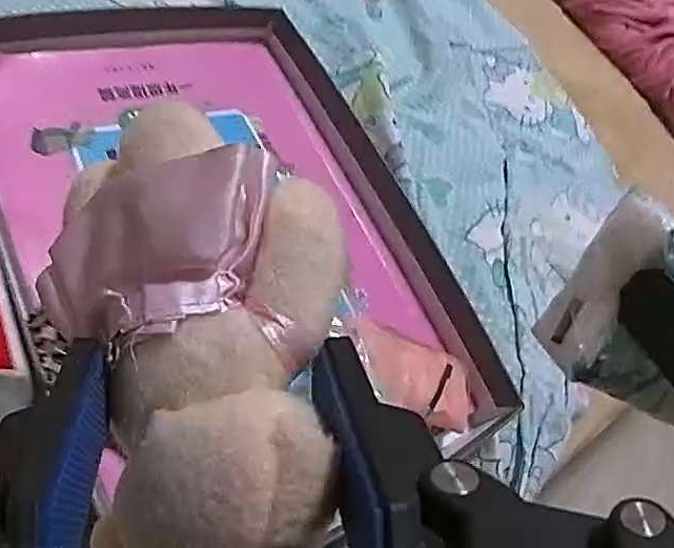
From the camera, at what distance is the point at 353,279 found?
14.57 inches

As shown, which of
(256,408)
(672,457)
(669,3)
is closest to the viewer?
(256,408)

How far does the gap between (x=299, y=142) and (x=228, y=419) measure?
323 millimetres

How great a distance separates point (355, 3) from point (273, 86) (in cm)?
14.0

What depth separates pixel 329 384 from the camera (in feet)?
0.34

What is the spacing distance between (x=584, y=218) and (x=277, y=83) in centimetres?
27.3

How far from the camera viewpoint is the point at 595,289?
0.549 feet

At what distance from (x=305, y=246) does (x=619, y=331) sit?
101mm

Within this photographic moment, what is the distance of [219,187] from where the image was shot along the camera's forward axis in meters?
0.11

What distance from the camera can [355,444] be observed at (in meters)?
0.09

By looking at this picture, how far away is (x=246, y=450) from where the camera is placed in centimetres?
9.4

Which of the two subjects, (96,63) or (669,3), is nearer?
(96,63)

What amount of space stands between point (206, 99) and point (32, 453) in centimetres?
33.3

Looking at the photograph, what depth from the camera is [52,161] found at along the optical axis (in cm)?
30.5

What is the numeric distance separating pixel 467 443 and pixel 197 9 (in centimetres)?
30.4

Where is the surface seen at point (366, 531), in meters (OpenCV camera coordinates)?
(0.005, 0.034, 0.081)

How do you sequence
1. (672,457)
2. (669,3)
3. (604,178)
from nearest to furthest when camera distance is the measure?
1. (604,178)
2. (669,3)
3. (672,457)

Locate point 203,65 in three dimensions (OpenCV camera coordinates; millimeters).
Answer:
(-83, -132, 390)

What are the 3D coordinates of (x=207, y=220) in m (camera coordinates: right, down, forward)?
(-0.022, -0.009, 0.107)

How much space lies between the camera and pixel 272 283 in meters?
0.11

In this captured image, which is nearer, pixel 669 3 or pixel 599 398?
pixel 599 398

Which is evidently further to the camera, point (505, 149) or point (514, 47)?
point (514, 47)

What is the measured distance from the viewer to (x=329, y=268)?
0.12 m
